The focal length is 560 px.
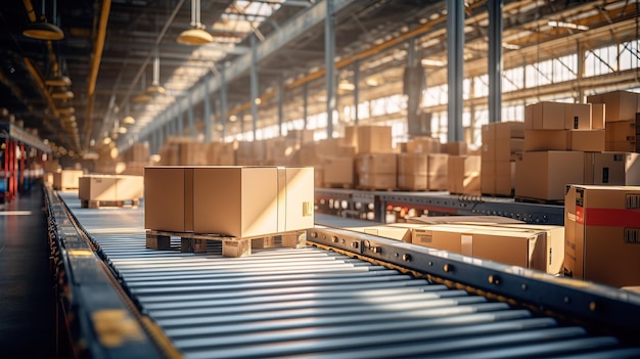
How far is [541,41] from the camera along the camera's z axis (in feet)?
49.8

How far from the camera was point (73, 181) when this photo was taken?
1270cm

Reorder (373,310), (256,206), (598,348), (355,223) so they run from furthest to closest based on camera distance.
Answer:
(355,223) > (256,206) > (373,310) > (598,348)

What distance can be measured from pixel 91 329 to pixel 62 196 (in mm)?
9422

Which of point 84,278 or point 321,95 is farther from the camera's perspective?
point 321,95

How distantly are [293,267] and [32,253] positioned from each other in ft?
20.1

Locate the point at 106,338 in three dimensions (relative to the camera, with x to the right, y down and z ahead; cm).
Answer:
(-51, 38, 134)

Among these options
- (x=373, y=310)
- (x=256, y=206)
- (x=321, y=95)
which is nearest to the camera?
(x=373, y=310)

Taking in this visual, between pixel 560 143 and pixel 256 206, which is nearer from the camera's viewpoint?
pixel 256 206

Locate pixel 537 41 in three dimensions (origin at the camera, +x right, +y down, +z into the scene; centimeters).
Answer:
(588, -373, 1512)

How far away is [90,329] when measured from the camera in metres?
1.43

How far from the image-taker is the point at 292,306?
2045mm

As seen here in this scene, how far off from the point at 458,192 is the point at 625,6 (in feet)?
26.4

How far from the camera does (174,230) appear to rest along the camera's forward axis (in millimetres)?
3342

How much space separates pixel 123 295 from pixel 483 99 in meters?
17.9

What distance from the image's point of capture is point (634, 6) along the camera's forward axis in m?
12.4

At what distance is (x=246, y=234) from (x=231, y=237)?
0.09 metres

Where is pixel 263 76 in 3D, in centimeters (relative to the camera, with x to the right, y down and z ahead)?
(-234, -426, 2303)

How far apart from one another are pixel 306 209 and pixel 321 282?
3.72ft

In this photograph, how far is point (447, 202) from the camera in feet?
21.7

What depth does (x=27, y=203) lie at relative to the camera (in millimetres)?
16531

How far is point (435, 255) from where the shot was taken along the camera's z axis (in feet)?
8.23

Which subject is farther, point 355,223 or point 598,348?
point 355,223
